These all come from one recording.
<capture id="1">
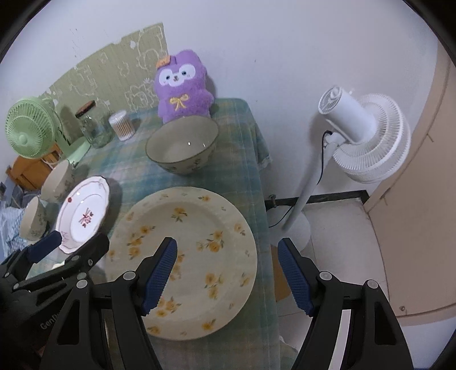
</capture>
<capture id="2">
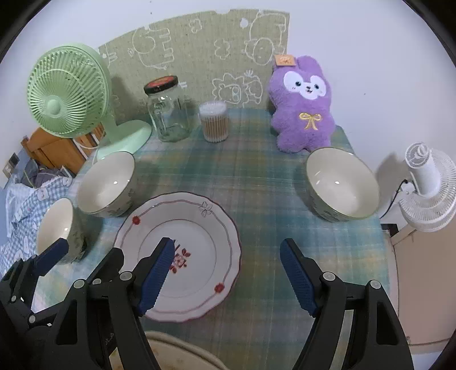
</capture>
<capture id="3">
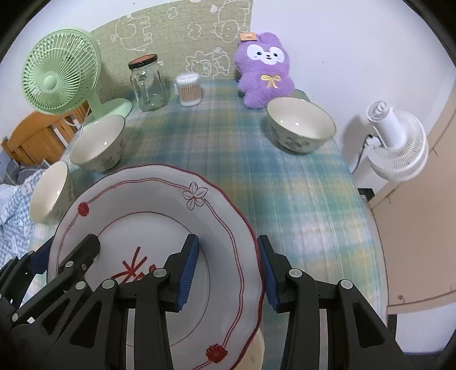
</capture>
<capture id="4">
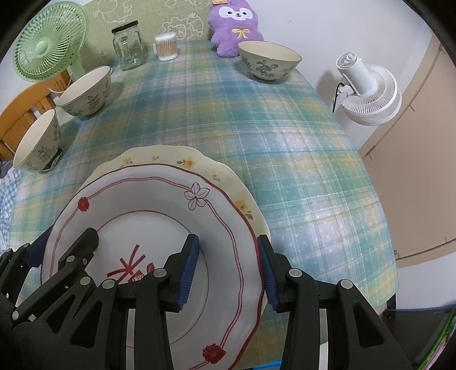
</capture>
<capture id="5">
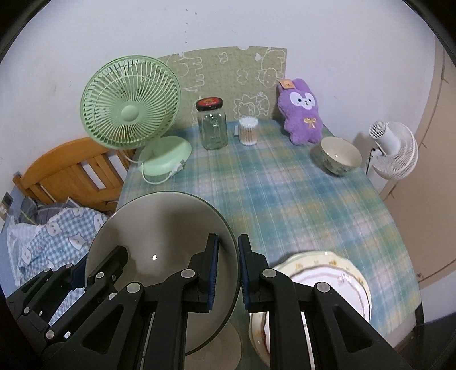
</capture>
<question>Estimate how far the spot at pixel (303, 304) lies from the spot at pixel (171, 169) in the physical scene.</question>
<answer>44.7 cm</answer>
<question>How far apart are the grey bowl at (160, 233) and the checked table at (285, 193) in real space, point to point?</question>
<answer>30.5 cm</answer>
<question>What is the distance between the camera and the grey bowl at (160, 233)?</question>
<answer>15.3 cm</answer>
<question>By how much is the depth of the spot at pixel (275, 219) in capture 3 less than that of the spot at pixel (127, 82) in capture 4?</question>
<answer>5.7 cm</answer>
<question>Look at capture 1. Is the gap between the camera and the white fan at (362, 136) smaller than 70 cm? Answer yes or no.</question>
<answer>yes</answer>
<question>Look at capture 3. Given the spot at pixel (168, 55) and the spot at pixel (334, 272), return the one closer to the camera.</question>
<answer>the spot at pixel (334, 272)</answer>
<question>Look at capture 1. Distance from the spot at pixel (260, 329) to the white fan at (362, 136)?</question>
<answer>47.5 cm</answer>
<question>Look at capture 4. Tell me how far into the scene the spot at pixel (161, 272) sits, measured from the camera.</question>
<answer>7.4 cm</answer>
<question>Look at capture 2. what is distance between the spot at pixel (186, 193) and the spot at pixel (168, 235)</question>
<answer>6.6 cm</answer>
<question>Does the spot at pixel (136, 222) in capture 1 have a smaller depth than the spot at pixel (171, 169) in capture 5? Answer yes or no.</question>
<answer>yes</answer>
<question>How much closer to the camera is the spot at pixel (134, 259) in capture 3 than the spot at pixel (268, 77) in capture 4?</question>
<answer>14.5 cm</answer>
